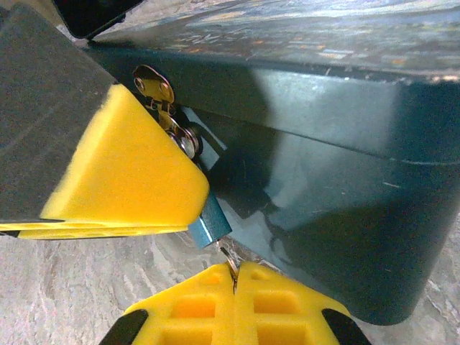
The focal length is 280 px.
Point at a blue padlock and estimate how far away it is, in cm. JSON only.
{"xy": [213, 228], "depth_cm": 8.7}
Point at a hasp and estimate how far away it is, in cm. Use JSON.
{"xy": [162, 98], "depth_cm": 9.2}
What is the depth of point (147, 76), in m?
0.09
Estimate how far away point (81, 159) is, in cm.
6.1
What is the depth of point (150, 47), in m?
0.09
